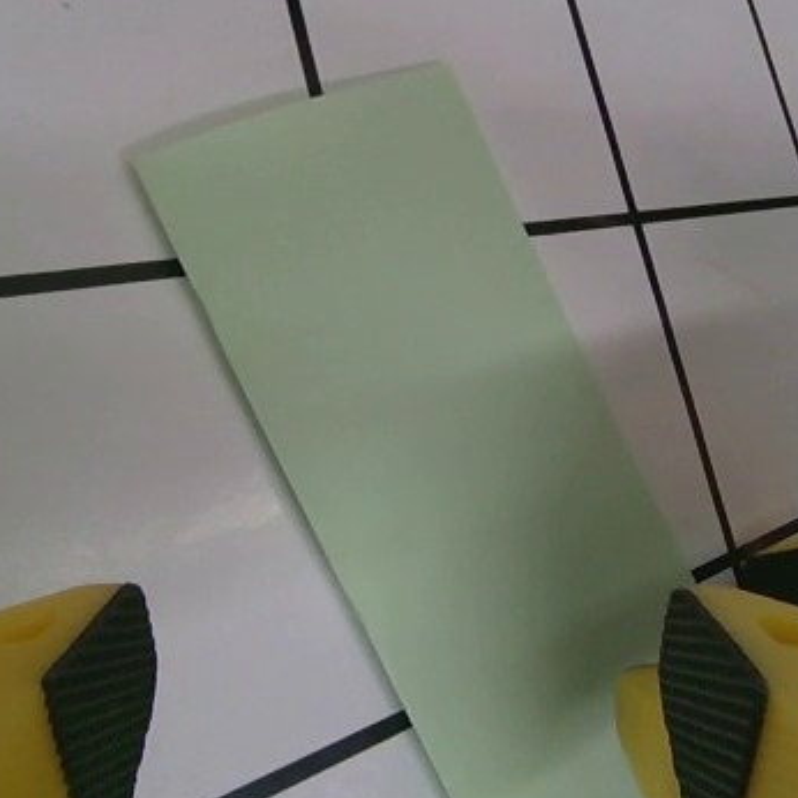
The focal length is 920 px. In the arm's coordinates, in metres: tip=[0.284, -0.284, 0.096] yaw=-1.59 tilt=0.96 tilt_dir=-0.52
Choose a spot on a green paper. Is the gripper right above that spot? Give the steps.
Green paper: pixel (344, 227)
Where the gripper would land: (125, 623)
Error right in the image ≈ 0.041 m
Error up in the image ≈ 0.086 m
Image right, in the arm's axes = (cos(yaw), sin(yaw)) = (cos(-1.59), sin(-1.59)) = (-0.019, -1.000)
Image up, in the arm's axes = (-sin(yaw), cos(yaw)) = (1.000, -0.019)
Move = error right × image right + error up × image up = 0.041 × (-0.019, -1.000) + 0.086 × (1.000, -0.019) = (0.085, -0.043) m
Goal = tip + move = (0.284, -0.284) + (0.085, -0.043) = (0.369, -0.327) m
Distance to move = √(0.085² + (-0.043)²) = 0.095 m
Lined up (within 0.02 m)? 0.095 ≥ 0.02, so no
